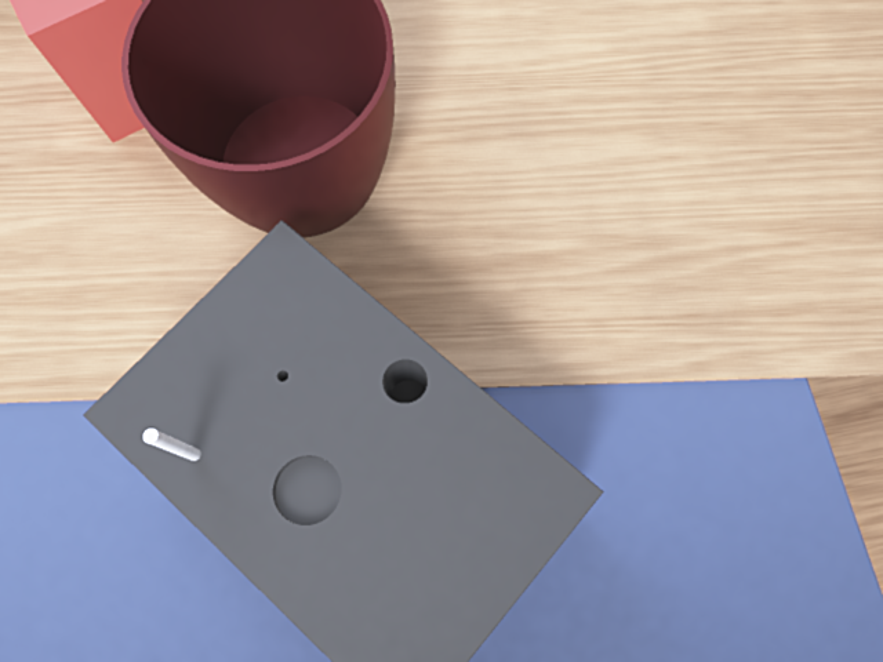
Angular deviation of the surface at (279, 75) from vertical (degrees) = 14
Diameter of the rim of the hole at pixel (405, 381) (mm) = 18
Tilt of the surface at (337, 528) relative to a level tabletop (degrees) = 0
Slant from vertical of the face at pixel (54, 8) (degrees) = 90
